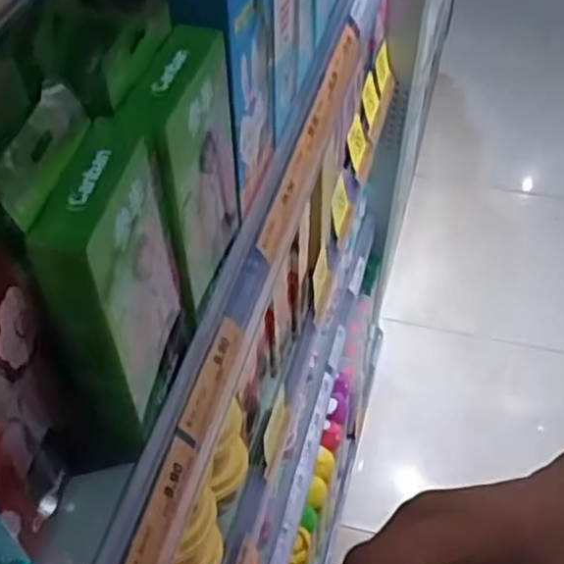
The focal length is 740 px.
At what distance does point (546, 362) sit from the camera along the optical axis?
1.865 meters

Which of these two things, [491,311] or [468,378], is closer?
[468,378]

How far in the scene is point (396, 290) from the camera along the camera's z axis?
2.060 meters

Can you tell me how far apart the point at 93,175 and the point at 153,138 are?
4.8 centimetres

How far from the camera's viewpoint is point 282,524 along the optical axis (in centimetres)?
100.7

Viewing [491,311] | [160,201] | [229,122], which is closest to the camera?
[160,201]

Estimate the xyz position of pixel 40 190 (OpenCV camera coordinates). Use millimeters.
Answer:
(-96, -35, 304)

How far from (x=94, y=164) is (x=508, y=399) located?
5.527 ft

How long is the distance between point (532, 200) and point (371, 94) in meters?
1.238

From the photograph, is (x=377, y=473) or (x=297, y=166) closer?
(x=297, y=166)

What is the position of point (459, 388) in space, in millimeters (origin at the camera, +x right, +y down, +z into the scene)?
(449, 272, 1840)

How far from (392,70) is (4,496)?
1.085 m

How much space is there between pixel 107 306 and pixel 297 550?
0.814m

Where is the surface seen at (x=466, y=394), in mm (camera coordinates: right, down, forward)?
(466, 286, 1837)

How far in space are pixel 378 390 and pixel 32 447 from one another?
4.996ft

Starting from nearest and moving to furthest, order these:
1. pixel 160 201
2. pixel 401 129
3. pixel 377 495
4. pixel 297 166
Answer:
1. pixel 160 201
2. pixel 297 166
3. pixel 401 129
4. pixel 377 495

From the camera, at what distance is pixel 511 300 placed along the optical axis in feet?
7.065

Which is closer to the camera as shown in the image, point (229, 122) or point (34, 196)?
point (34, 196)

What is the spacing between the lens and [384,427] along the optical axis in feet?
5.805

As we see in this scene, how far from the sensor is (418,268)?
2.093 metres

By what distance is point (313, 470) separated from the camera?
3.671 feet

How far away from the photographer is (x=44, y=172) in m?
0.310

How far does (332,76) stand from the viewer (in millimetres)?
674
